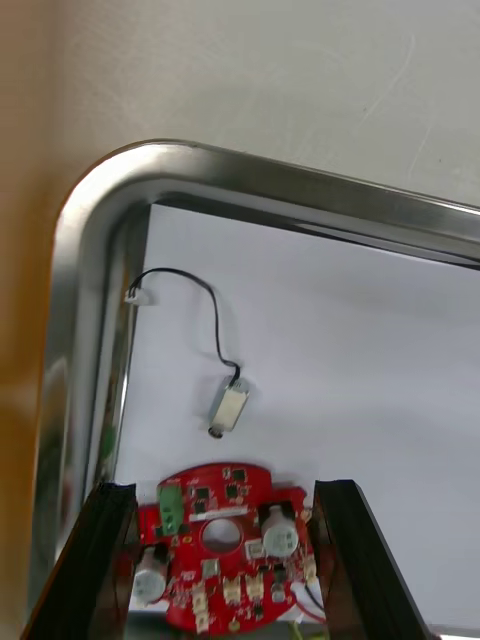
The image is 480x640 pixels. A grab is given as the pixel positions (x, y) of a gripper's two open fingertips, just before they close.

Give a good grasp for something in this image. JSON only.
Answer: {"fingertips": [[192, 391], [260, 417]]}

